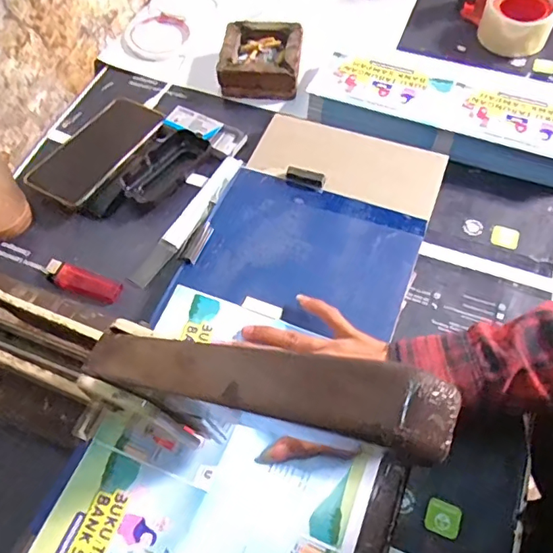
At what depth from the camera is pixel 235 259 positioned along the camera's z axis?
48.0 centimetres

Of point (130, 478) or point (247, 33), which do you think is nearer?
point (130, 478)

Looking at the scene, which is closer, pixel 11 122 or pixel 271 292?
pixel 271 292

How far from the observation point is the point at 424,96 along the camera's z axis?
0.558 m

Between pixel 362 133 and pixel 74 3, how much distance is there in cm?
39.3

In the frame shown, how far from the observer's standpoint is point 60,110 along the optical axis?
2.111 ft

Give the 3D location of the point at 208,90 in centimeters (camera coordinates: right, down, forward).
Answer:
(-8.8, -24.1, 63.8)

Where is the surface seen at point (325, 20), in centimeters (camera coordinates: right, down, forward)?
(7.0, -36.5, 70.0)

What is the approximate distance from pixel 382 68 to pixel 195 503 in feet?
1.669

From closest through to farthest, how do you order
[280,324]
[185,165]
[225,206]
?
[280,324]
[225,206]
[185,165]

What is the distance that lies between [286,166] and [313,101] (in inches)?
3.72

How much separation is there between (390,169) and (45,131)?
43.5 cm

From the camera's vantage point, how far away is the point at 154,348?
27.7 centimetres

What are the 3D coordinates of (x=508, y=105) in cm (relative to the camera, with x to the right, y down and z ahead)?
(25.9, -19.1, 54.8)

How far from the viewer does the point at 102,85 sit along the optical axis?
0.660 metres

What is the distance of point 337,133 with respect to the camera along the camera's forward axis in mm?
557

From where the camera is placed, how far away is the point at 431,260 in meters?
0.504

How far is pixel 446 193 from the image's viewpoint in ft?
1.741

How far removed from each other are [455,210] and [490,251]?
0.056 m

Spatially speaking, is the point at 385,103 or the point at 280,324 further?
the point at 385,103

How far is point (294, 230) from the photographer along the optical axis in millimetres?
495

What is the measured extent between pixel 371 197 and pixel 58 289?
330 mm

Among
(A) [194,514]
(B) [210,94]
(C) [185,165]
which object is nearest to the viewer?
(A) [194,514]
